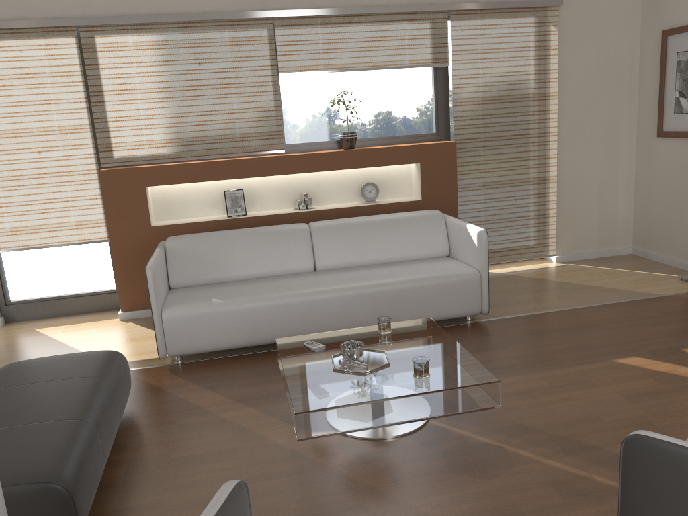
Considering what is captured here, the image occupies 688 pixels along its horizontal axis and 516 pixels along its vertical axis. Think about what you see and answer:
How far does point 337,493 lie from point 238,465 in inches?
19.9

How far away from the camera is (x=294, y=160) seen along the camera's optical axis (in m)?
4.84

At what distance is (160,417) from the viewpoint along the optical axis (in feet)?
10.2

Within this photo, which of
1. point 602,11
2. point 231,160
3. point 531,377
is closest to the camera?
point 531,377

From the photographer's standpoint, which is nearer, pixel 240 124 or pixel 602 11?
pixel 240 124

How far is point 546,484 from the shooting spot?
2.34 meters

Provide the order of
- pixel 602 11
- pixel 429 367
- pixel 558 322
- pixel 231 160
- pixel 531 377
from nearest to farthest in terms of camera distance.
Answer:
1. pixel 429 367
2. pixel 531 377
3. pixel 558 322
4. pixel 231 160
5. pixel 602 11

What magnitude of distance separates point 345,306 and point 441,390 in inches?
57.1

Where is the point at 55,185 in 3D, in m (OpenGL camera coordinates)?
(-2.23, 0.56, -4.60)

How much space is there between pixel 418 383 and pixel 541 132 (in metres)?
3.46

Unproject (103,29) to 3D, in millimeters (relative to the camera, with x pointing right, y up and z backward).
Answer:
(-1794, 1699, -4437)

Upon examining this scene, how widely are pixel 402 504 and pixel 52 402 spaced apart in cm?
154

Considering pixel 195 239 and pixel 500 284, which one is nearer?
pixel 195 239

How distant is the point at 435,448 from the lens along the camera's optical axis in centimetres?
265

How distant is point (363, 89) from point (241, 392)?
2970 mm

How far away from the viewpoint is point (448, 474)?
2447 millimetres

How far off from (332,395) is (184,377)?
1391 mm

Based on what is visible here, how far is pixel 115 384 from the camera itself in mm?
2896

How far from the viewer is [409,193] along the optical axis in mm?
5347

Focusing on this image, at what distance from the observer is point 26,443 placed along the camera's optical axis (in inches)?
88.2

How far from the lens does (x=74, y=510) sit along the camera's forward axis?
207 centimetres

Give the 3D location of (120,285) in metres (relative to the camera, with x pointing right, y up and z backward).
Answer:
(-1.79, -0.22, -4.77)
